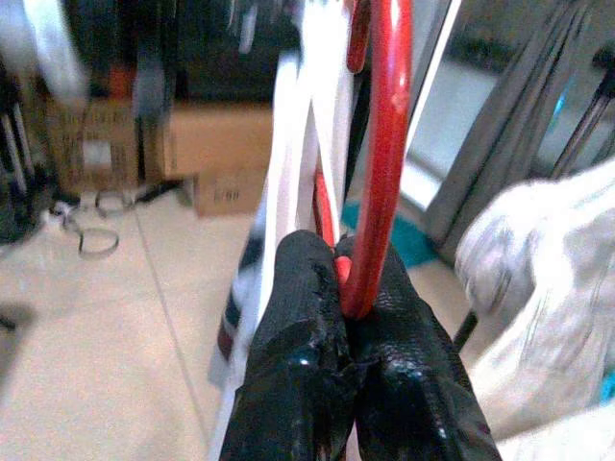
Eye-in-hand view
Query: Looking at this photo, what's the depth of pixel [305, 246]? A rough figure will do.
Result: Its depth is about 8 centimeters.
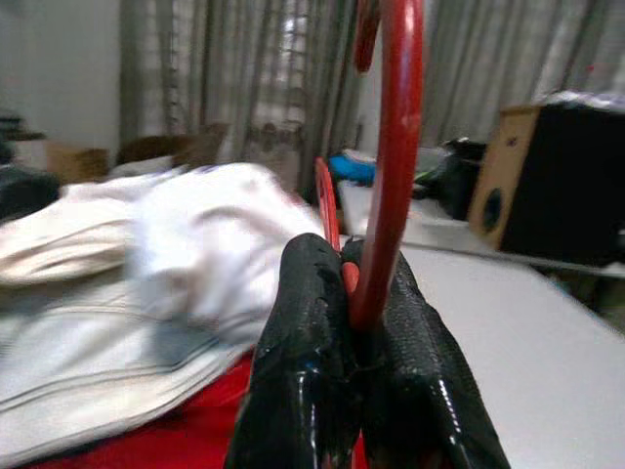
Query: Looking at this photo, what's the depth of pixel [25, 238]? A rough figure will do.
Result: Its depth is about 32 centimeters.
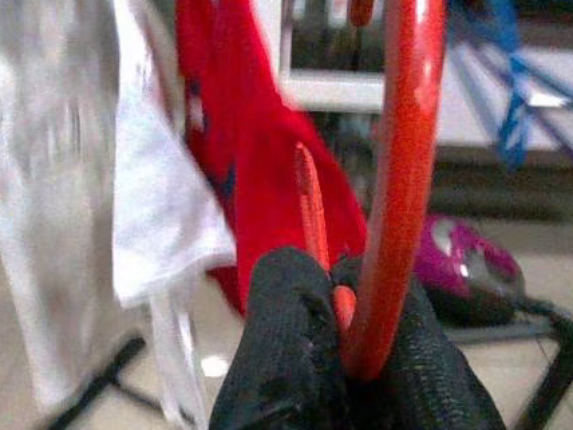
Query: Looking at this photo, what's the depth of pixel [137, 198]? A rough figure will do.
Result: Its depth is about 39 centimeters.
